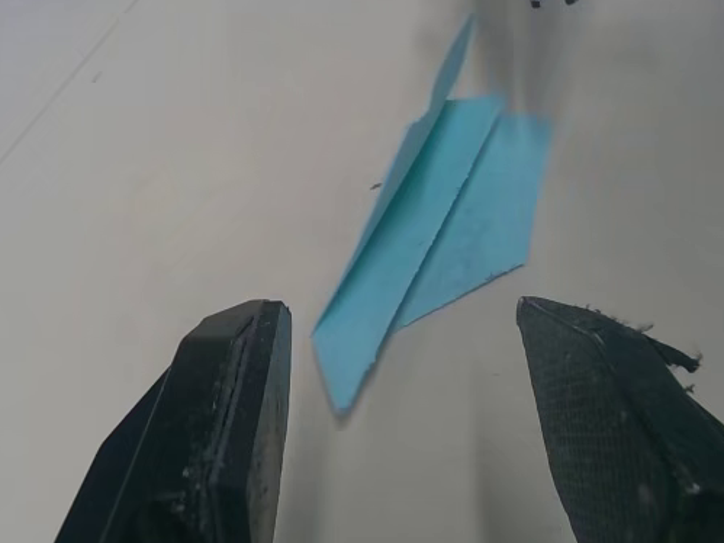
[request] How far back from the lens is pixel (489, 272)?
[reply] It's 0.175 m away.
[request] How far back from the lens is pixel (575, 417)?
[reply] It's 0.079 m away.
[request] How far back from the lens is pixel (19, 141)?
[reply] It's 0.308 m away.
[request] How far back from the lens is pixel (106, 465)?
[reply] It's 0.061 m away.
